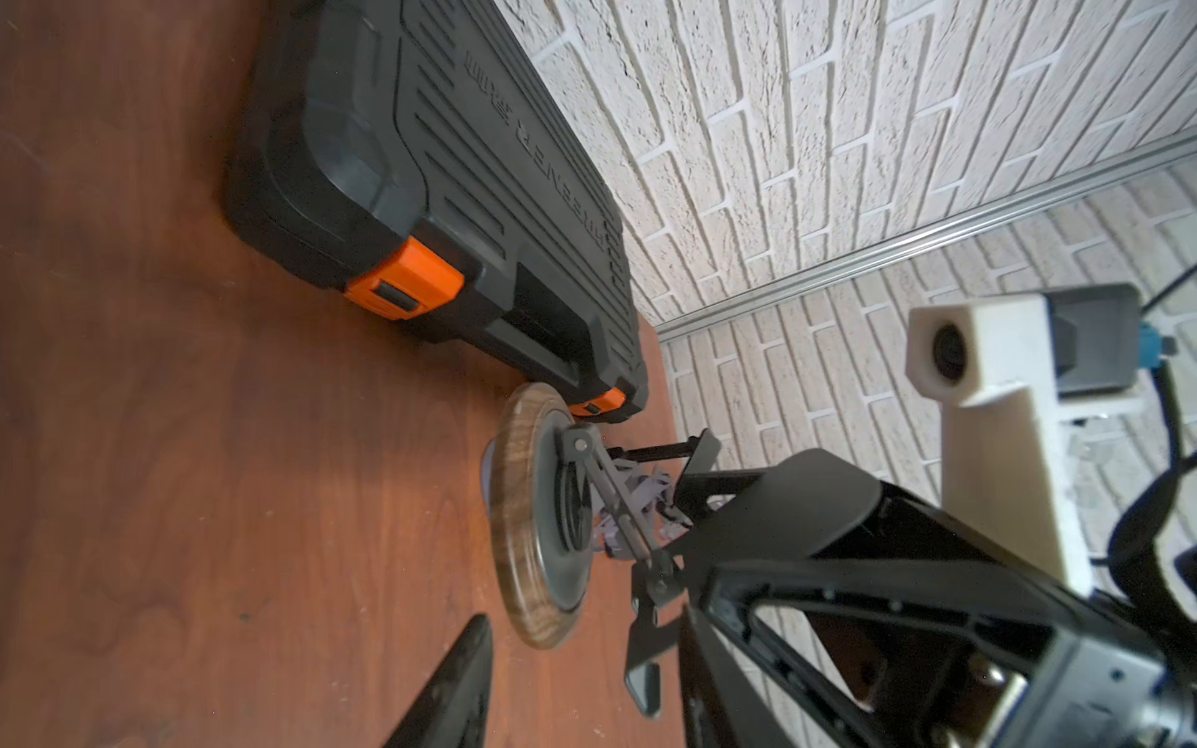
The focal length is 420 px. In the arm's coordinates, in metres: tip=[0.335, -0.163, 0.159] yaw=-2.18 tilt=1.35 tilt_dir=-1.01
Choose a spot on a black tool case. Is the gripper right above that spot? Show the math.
Black tool case: pixel (409, 141)
Spot straight below the gripper: (232, 664)
Error right in the image ≈ -0.055 m, after correcting for the viewing angle (in raw pixels, the point is right of the landing spot)
Error up in the image ≈ 0.190 m
Image right, in the arm's axes = (cos(yaw), sin(yaw)) = (cos(-2.18), sin(-2.18)) = (-0.572, -0.820)
Image up, in the arm's axes = (-sin(yaw), cos(yaw)) = (0.820, -0.572)
Move = error right × image right + error up × image up = -0.055 × (-0.572, -0.820) + 0.190 × (0.820, -0.572) = (0.187, -0.064) m
New position = tip + move = (0.335, -0.163) + (0.187, -0.064) = (0.522, -0.227) m
Distance to move = √(0.187² + (-0.064)²) = 0.198 m
Lined up (within 0.02 m)? 0.198 ≥ 0.02, so no
